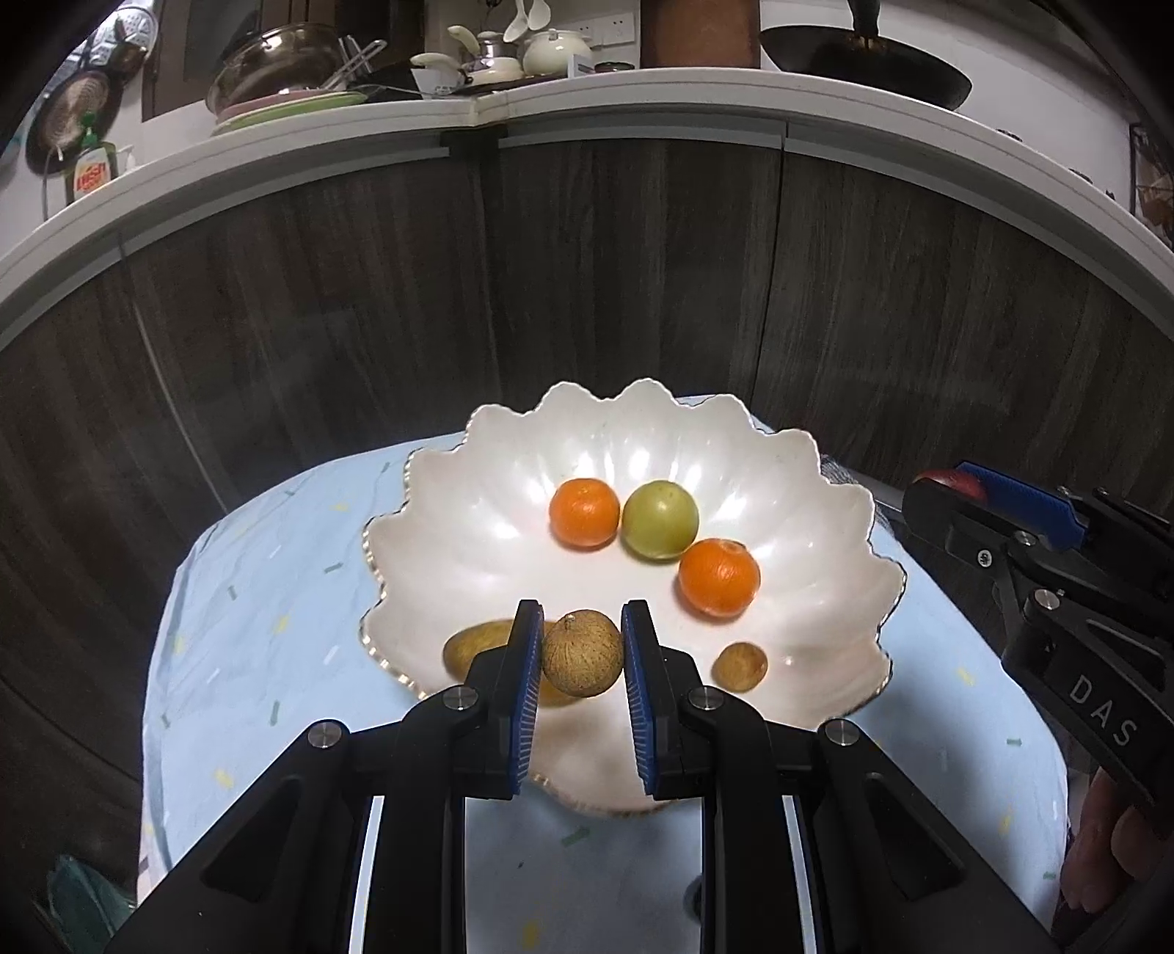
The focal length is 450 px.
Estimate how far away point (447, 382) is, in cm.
59.7
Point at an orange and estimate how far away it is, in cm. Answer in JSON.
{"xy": [719, 577], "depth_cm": 22.8}
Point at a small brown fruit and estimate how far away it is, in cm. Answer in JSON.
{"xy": [739, 667], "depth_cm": 20.2}
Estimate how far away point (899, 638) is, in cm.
22.7
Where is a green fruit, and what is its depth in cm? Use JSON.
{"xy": [658, 528], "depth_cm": 26.1}
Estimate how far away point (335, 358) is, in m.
0.437
